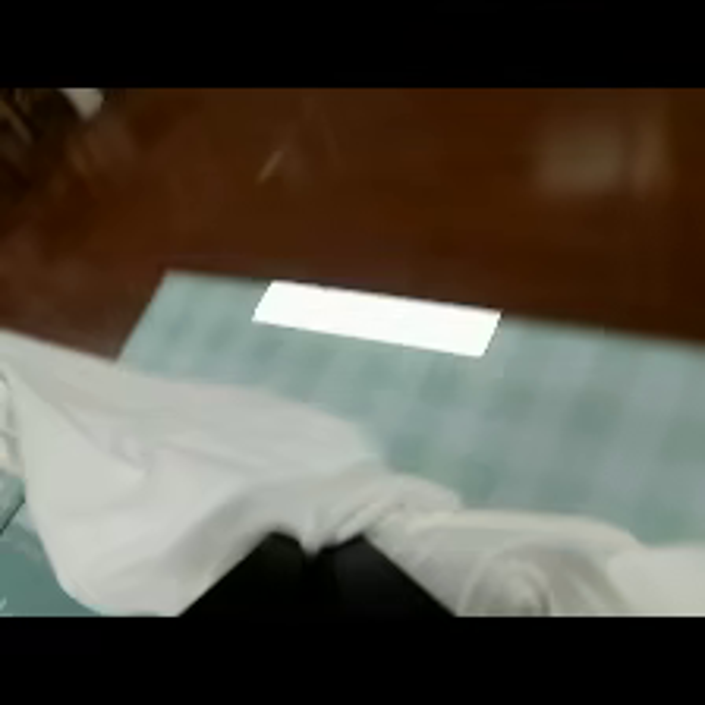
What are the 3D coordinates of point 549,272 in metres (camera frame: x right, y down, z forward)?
(0.240, -0.118, 0.713)

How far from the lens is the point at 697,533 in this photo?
20.94 inches

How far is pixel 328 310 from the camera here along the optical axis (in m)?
0.81

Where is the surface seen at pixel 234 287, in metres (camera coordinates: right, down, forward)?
(-0.089, -0.128, 0.892)

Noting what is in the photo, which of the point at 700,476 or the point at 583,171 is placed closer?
the point at 700,476

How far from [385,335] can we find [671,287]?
26.8 centimetres

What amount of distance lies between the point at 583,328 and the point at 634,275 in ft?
0.24

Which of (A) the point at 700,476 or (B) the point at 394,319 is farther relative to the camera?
(B) the point at 394,319

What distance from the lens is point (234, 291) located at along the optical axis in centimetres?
88.9

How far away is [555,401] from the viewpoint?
2.080 ft

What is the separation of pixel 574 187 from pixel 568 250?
0.09 meters

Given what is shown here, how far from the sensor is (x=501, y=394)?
66.0 cm

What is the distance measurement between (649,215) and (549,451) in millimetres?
266

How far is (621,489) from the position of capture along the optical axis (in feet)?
1.87

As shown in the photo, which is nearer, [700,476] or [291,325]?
[700,476]

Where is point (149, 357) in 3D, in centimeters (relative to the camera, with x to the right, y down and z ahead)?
(-19.5, -4.3, 89.9)

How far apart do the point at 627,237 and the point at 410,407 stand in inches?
10.38

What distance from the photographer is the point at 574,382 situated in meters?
0.63

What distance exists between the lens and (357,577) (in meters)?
0.15

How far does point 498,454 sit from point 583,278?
199 mm

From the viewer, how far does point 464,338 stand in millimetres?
709
